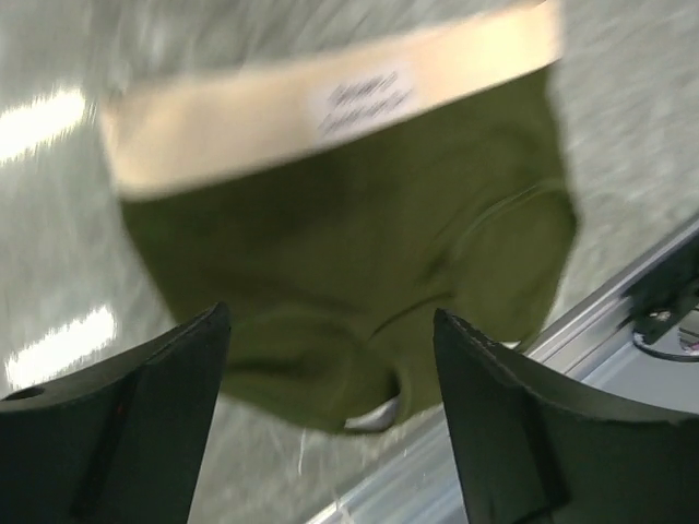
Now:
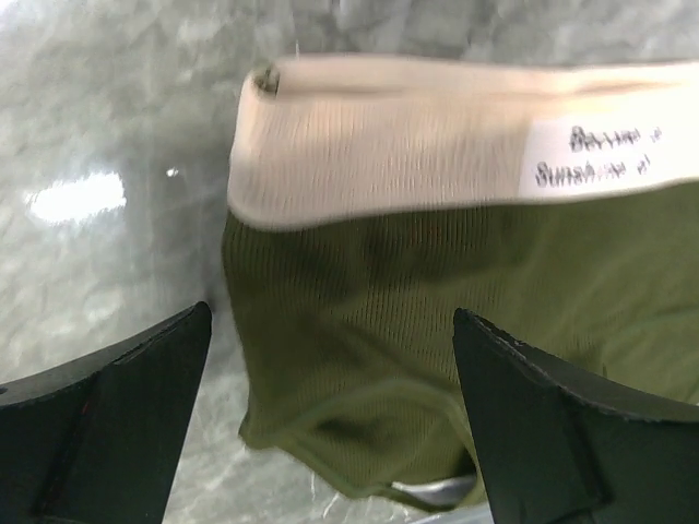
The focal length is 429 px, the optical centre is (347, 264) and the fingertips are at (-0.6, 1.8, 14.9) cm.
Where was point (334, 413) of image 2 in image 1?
[260, 349]
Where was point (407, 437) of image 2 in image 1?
[333, 364]
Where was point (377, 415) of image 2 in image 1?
[300, 352]
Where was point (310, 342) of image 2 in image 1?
[218, 286]
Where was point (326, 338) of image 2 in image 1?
[228, 284]
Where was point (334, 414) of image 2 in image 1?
[261, 350]
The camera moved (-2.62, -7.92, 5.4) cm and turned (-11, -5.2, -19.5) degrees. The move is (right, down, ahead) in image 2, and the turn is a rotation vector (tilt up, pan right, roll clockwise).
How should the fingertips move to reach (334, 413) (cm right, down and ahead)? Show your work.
Match in image 1: (260, 349)
Lens distortion: small
Without the rotation = (260, 349) rotated by (11, 5.2, 19.5) degrees = (291, 240)
Parallax in y = 240 - 413 = -173 px
Pixels from centre = 240 - 264 = -24 px
Depth = (focal length * move down - pixels from centre * move ahead) / parallax = (429 * (-7.92) - (-24) * 5.4) / (-173) = (-3397.68 - (-129.6)) / (-173) = -3268.08 / (-173) = 18.9 cm
Right of the camera = (x - centre x) * depth / focal length = (334 - 347) * 18.9 / 429 = -0.6 cm
Down from the camera = (y - centre y) * depth / focal length = (413 - 264) * 18.9 / 429 = 6.6 cm
From the fingertips = (right, down, depth) - fingertips = (-0.6, 6.6, 18.9) - (-0.6, 1.8, 14.9) = (0.0, 4.8, 4.0) cm
Would closing now pinch that exact spot? no
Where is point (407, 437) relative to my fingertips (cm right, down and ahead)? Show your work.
Match in image 1: (333, 364)
Lens distortion: small
Without the rotation = (333, 364) rotated by (11, 5.2, 19.5) degrees = (353, 278)
Parallax in y = 278 - 437 = -159 px
Pixels from centre = 278 - 264 = 14 px
Depth = (focal length * move down - pixels from centre * move ahead) / parallax = (429 * (-7.92) - 14 * 5.4) / (-159) = (-3397.68 - 75.6) / (-159) = -3473.28 / (-159) = 21.8 cm
Right of the camera = (x - centre x) * depth / focal length = (407 - 347) * 21.8 / 429 = 3.0 cm
Down from the camera = (y - centre y) * depth / focal length = (437 - 264) * 21.8 / 429 = 8.8 cm
From the fingertips = (right, down, depth) - fingertips = (3.0, 8.8, 21.8) - (-0.6, 1.8, 14.9) = (3.6, 7.0, 6.9) cm
Would closing now pinch that exact spot? no
